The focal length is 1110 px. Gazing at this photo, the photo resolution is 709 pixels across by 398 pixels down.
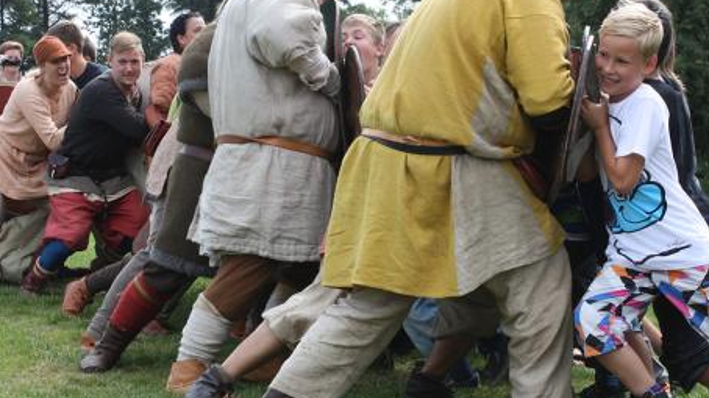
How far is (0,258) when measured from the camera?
877 cm

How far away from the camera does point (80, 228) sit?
7.76 metres

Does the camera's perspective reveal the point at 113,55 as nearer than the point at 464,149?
No

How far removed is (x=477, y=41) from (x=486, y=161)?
0.44m

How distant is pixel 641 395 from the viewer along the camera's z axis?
13.4 ft

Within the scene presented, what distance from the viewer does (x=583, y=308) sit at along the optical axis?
4083 mm

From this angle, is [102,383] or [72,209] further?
[72,209]

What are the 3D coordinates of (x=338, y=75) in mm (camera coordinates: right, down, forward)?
(-73, -548, 4920)

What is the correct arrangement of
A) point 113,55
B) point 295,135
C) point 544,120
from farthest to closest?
point 113,55
point 295,135
point 544,120

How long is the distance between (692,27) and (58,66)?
23.1 m

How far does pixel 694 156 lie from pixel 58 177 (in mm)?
4755

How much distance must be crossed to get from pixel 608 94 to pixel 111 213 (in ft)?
15.4

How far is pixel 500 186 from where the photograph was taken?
407 centimetres

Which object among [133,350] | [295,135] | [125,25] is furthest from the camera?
[125,25]

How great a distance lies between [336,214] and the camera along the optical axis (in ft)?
14.2

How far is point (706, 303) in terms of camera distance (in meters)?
3.98

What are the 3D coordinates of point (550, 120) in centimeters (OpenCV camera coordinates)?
(70, -28, 393)

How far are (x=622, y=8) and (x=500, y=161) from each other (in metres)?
0.75

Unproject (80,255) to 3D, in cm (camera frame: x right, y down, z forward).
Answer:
(-274, 56, 1118)

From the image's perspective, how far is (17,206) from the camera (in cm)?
860

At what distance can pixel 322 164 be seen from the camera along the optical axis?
4.94 m

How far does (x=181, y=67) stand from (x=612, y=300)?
244 centimetres

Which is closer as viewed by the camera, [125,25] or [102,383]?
[102,383]
